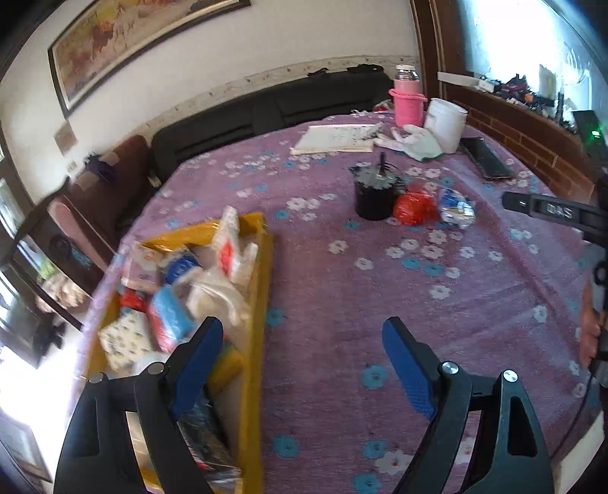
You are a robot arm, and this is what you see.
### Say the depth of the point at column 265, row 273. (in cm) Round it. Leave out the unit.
25

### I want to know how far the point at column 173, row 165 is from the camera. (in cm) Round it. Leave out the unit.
139

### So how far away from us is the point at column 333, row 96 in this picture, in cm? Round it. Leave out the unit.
127

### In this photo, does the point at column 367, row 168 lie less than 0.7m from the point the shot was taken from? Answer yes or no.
Yes

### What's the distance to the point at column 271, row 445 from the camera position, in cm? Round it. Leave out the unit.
15

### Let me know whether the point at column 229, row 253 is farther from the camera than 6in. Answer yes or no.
Yes

